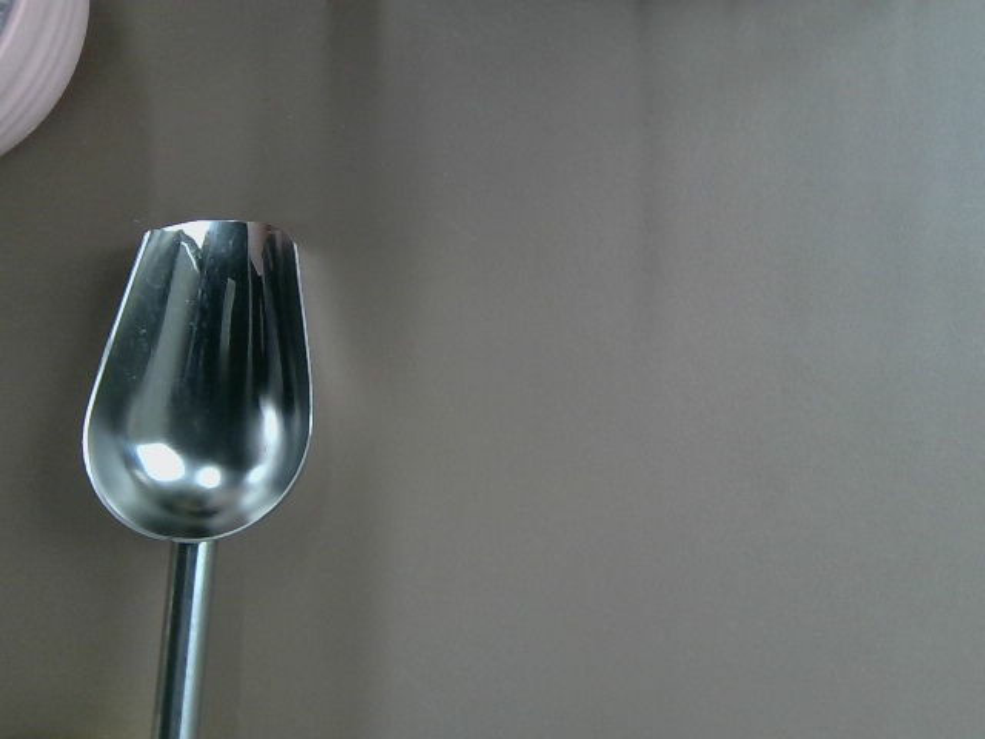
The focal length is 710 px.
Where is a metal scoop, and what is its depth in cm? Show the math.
Position in the image: (196, 431)
Opposite edges: (83, 442), (277, 501)
Size in pixels = √((277 − 83)² + (501 − 442)²) = 203 px
Actual size ≈ 8.5 cm
Depth = focal length × actual size ÷ size in pixels = 710 × 8.5 ÷ 203 = 29.7 cm
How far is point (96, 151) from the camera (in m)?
0.34
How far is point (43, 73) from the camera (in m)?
0.28
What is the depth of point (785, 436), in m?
0.35
